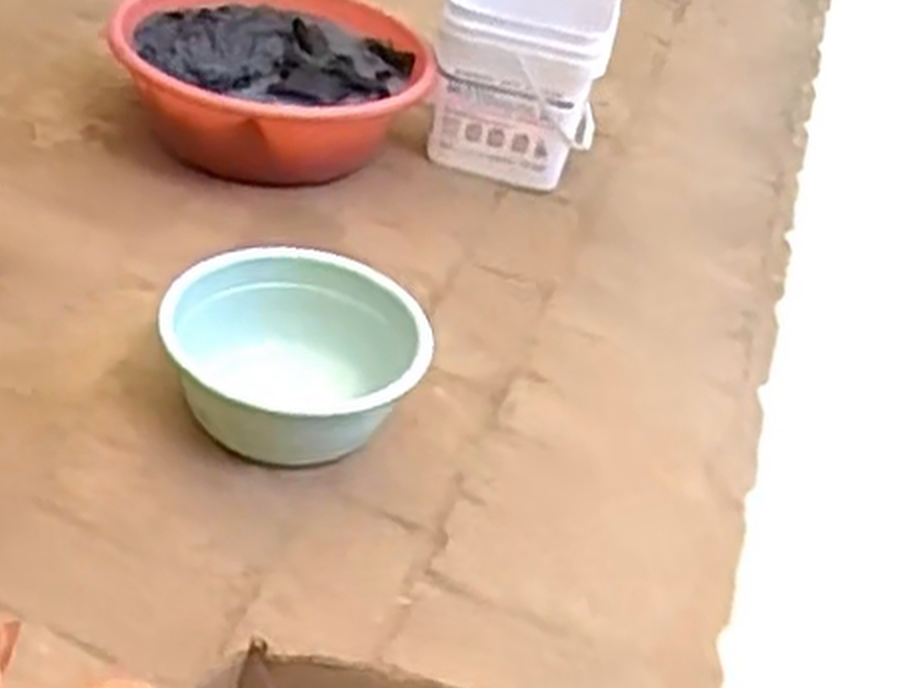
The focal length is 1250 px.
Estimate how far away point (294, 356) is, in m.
1.26
